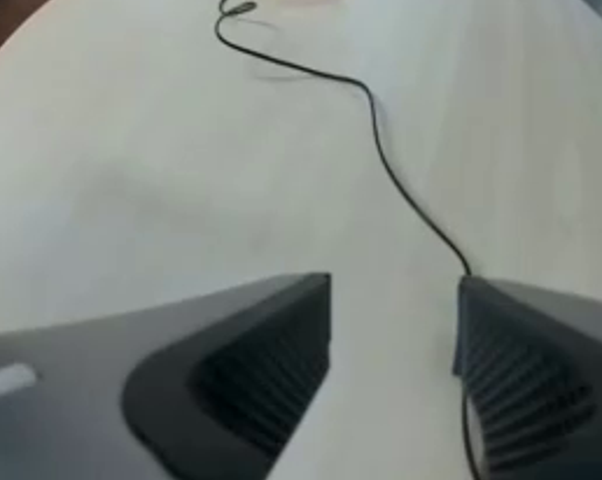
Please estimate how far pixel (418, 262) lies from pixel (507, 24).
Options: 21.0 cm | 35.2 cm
35.2 cm
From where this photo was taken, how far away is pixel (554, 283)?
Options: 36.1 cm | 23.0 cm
23.0 cm
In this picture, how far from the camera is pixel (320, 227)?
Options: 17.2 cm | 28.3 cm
28.3 cm
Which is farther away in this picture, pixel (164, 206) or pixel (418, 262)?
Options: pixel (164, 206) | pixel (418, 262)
pixel (164, 206)
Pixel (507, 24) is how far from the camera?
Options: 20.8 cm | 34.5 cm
34.5 cm
